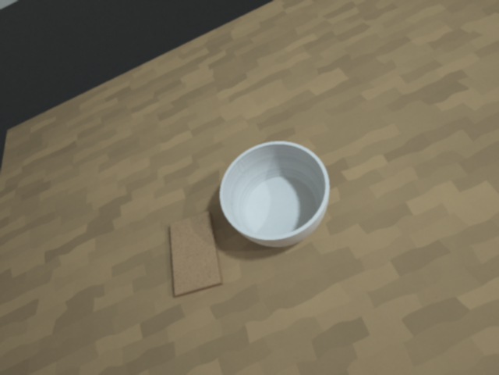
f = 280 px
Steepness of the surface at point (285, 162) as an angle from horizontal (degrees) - 77 degrees
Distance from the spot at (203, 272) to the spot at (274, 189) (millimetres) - 119 mm
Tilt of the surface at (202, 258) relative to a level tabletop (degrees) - 0 degrees
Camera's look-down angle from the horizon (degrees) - 59 degrees
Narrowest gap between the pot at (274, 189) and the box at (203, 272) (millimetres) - 31 mm
